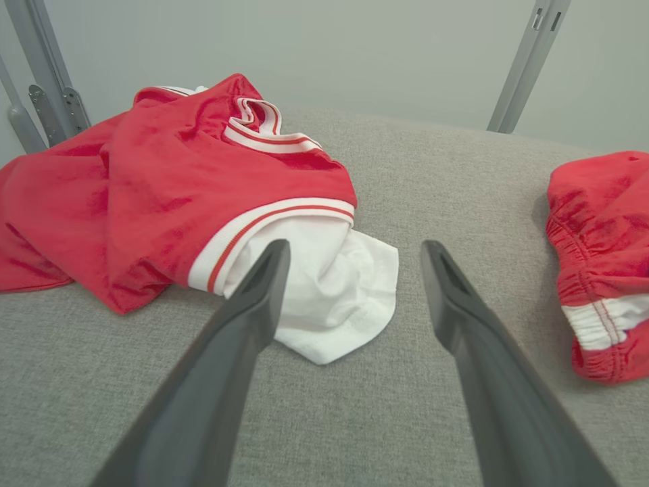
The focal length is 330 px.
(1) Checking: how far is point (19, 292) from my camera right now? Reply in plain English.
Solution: That's 190mm.
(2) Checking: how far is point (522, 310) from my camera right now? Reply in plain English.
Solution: That's 199mm.
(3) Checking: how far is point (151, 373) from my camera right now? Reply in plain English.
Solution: That's 164mm.
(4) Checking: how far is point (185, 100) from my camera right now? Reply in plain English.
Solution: That's 310mm.
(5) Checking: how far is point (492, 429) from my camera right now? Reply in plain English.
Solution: That's 61mm.
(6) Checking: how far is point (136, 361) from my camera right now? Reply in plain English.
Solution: That's 168mm.
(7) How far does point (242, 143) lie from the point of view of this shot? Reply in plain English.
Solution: It's roughly 282mm from the lens.
